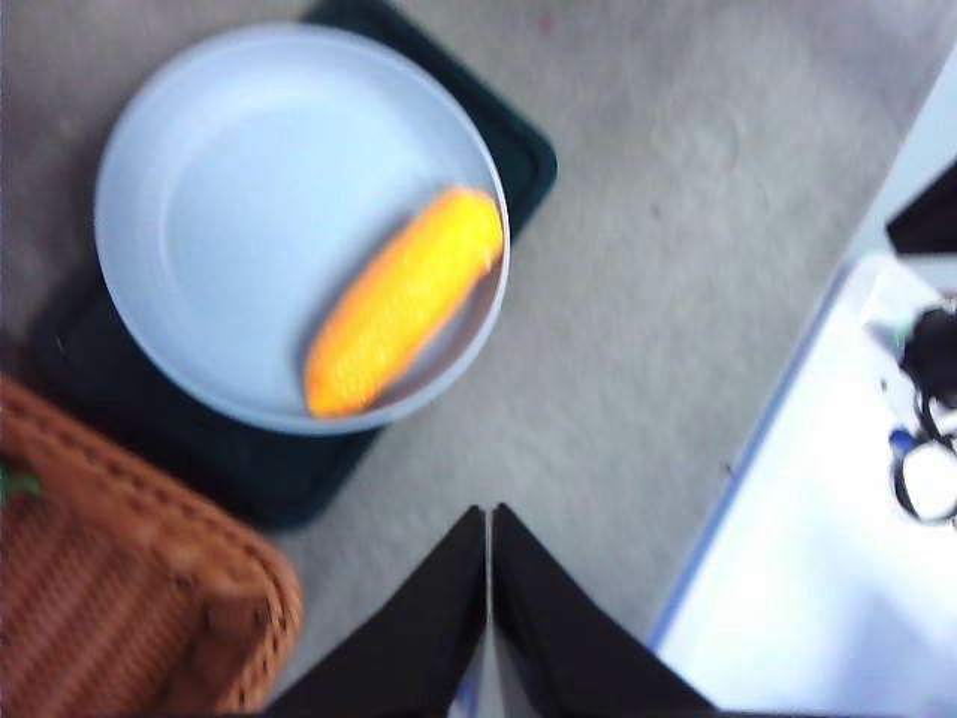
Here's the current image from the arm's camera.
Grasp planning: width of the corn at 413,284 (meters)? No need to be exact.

0.05 m.

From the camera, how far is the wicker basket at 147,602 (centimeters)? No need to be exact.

32 cm.

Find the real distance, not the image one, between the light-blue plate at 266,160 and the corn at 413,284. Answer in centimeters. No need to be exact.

11 cm.

